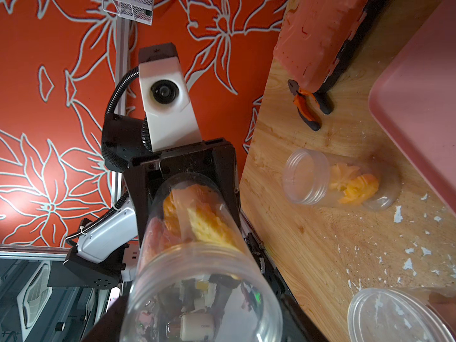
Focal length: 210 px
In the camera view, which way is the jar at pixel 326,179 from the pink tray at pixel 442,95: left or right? Left.
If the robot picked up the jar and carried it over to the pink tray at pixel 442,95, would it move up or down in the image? Up.
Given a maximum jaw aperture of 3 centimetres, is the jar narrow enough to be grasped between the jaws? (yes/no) No.
